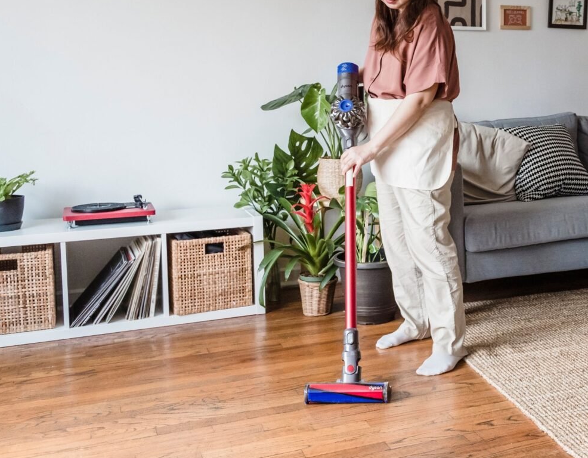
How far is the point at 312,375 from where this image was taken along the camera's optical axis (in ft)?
6.79

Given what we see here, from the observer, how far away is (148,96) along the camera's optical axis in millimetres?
2825

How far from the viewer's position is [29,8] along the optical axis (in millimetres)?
2609

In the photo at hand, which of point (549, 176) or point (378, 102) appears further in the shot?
point (549, 176)

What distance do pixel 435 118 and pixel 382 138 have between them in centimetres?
19

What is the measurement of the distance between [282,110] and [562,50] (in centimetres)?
166

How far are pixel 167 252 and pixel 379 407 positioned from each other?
1193mm

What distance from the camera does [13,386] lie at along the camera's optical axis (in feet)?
6.68

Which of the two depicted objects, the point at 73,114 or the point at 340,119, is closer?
the point at 340,119

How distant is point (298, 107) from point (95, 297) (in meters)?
1.30

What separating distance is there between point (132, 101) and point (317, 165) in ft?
2.89

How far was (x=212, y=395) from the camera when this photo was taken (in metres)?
1.94

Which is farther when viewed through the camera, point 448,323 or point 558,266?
point 558,266

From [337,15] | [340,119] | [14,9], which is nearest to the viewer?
[340,119]

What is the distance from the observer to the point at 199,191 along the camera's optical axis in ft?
9.74

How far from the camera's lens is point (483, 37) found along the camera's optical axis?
3.36 m

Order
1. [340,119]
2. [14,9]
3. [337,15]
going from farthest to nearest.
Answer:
[337,15] → [14,9] → [340,119]

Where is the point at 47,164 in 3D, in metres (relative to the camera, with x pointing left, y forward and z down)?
(1.05, 2.73, -0.27)

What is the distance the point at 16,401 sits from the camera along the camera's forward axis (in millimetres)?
1923

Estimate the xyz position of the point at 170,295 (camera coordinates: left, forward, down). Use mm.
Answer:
(518, 2674, 278)

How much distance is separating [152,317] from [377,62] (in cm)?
135

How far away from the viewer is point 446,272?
2043 millimetres

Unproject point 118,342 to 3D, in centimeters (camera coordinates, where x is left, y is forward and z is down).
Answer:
(67, 244, 43)
